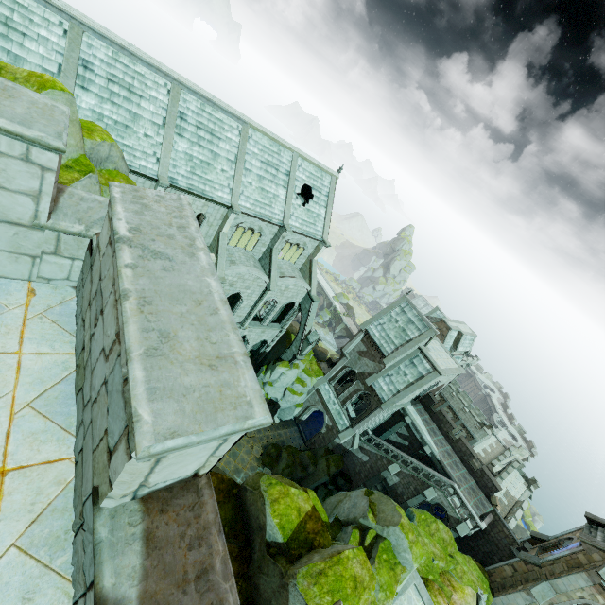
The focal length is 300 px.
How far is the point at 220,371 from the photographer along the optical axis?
176 cm

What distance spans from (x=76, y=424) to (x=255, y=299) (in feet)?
96.2

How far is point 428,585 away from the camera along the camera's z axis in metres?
20.1

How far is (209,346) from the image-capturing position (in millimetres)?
1850

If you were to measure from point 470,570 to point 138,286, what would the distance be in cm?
3329

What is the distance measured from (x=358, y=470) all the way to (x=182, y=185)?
33823 mm

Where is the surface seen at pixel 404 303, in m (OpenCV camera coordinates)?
(11.29, 0.16, 33.59)

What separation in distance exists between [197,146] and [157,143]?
3.02 meters

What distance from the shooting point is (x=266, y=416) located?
66.1 inches

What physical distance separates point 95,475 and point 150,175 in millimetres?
24247

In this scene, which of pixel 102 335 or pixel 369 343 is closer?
pixel 102 335

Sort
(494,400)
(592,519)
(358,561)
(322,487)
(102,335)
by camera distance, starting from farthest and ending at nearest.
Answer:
(494,400) > (322,487) > (592,519) > (358,561) > (102,335)

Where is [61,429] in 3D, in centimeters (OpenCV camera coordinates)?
(-206, 109, 259)

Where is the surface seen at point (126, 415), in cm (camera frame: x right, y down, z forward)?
(-94, 60, 162)

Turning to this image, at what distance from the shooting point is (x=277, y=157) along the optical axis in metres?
29.0

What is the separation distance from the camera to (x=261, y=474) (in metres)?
14.4

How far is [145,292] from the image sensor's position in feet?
6.35

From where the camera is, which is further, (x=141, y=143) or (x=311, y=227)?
(x=311, y=227)

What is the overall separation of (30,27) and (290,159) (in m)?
19.3

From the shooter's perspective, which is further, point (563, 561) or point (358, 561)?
point (563, 561)

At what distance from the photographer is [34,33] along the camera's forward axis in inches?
677

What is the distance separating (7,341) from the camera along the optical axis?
283cm

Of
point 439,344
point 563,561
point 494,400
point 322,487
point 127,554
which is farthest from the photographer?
point 494,400
